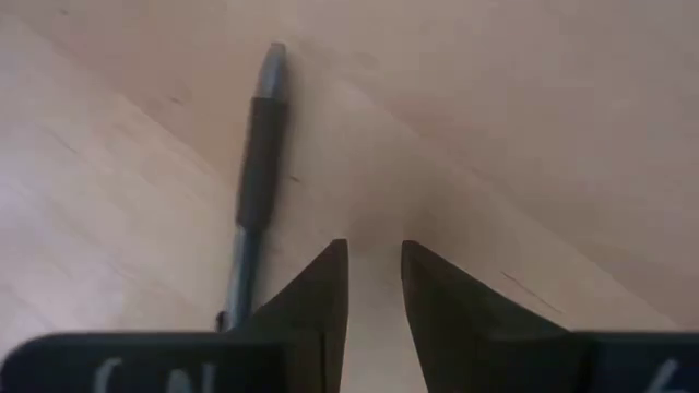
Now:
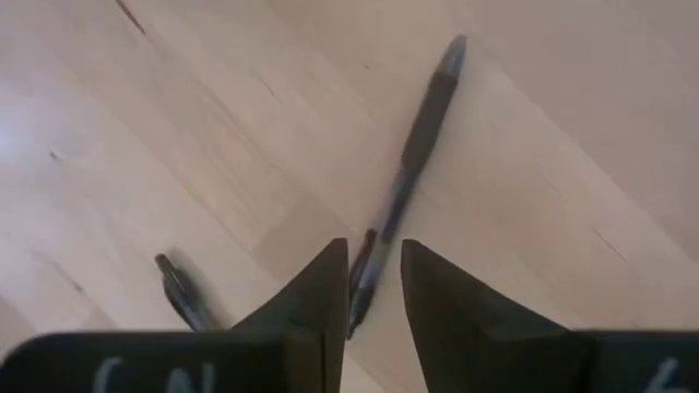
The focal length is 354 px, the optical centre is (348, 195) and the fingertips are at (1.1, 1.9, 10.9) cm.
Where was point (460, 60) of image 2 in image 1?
[284, 76]
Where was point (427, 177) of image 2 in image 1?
[281, 233]
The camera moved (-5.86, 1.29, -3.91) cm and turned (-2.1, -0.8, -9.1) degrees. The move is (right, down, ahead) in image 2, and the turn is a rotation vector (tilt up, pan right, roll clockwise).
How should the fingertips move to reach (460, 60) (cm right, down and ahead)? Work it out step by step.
In image 1: (284, 76)
Lens distortion: small
With the camera's turn undone = (284, 76) rotated by (2.1, 0.8, 9.1) degrees = (309, 53)
Shift in x = 309 − 460 = -151 px
Pixels from centre = 309 − 348 = -39 px
Depth = (focal length × move right − pixels from centre × move ahead) ÷ shift = (354 × (-5.86) − (-39) × (-3.91)) ÷ (-151) = (-2074.44 − 152.49) ÷ (-151) = -2226.93 ÷ (-151) = 14.7 cm
Right of the camera = (x − centre x) × depth ÷ focal length = (460 − 348) × 14.7 ÷ 354 = 4.7 cm
Down from the camera = (y − centre y) × depth ÷ focal length = (60 − 195) × 14.7 ÷ 354 = -5.6 cm
From the fingertips = (right, down, depth) − fingertips = (4.7, -5.6, 14.7) − (1.1, 1.9, 10.9) = (3.6, -7.5, 3.8) cm
Between the fingers? no
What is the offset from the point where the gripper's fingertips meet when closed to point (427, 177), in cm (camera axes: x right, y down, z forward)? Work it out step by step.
In image 1: (281, 233)
Lens distortion: small
With the camera's turn undone = (281, 233) rotated by (2.1, 0.8, 9.1) degrees = (282, 209)
Shift in x = 282 − 427 = -145 px
Pixels from centre = 282 − 348 = -66 px
Depth = (focal length × move right − pixels from centre × move ahead) ÷ shift = (354 × (-5.86) − (-66) × (-3.91)) ÷ (-145) = (-2074.44 − 258.06) ÷ (-145) = -2332.5 ÷ (-145) = 16.1 cm
Right of the camera = (x − centre x) × depth ÷ focal length = (427 − 348) × 16.1 ÷ 354 = 3.6 cm
Down from the camera = (y − centre y) × depth ÷ focal length = (177 − 195) × 16.1 ÷ 354 = -0.8 cm
From the fingertips = (right, down, depth) − fingertips = (3.6, -0.8, 16.1) − (1.1, 1.9, 10.9) = (2.5, -2.7, 5.2) cm
Between the fingers? no
